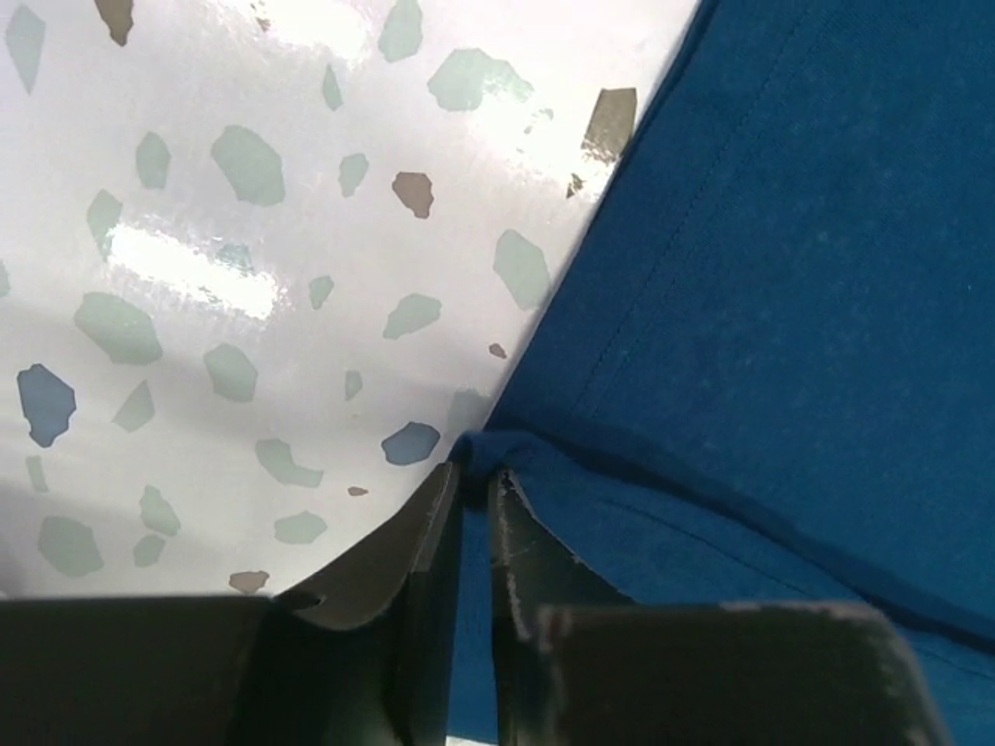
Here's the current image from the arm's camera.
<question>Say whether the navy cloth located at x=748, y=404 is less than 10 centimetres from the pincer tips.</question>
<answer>yes</answer>
